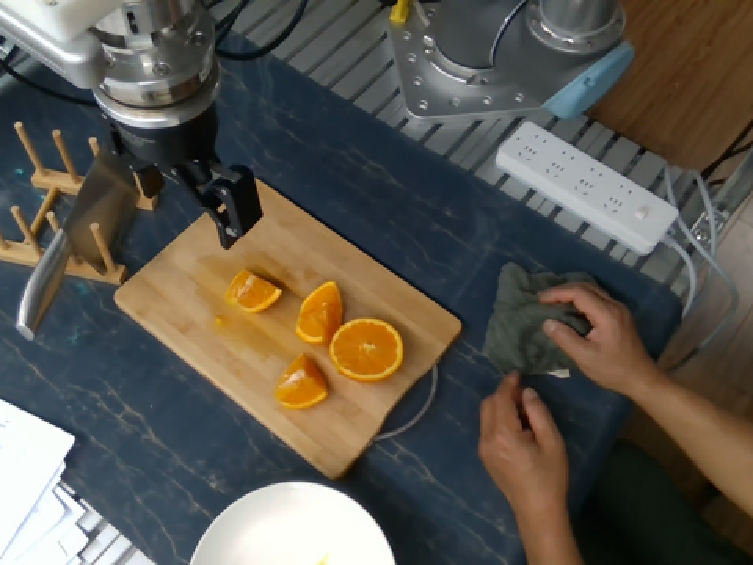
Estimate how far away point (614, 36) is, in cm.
82.8
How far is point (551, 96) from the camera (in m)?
0.89
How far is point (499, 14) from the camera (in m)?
0.90
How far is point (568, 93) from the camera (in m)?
0.87
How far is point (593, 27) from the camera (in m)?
0.81
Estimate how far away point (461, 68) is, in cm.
99.7
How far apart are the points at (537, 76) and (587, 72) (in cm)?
6.2
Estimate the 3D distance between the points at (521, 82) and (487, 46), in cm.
6.4
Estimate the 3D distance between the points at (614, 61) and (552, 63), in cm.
6.8
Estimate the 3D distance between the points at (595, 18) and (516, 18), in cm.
12.0
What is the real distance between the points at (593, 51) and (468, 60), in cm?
19.4
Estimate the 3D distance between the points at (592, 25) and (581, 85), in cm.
7.4
